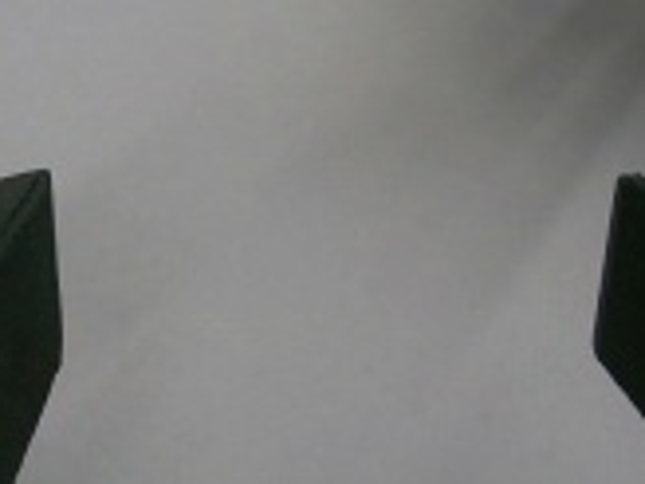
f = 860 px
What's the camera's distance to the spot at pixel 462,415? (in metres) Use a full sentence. From the viewpoint of this photo, the spot at pixel 462,415 is 0.205 m away.
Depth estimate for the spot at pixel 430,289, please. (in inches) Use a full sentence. The spot at pixel 430,289 sits 8.6 in from the camera.
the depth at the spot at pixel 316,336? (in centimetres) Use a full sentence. From where the picture was taken, the spot at pixel 316,336 is about 19.5 cm away.
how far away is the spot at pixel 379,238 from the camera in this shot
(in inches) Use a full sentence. Along the camera's viewing axis, the spot at pixel 379,238 is 8.6 in out.
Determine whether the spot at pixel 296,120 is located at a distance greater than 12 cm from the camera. yes
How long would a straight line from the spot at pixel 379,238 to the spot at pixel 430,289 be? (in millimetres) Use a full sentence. In the real scene, the spot at pixel 379,238 and the spot at pixel 430,289 are separated by 18 mm, point to point.
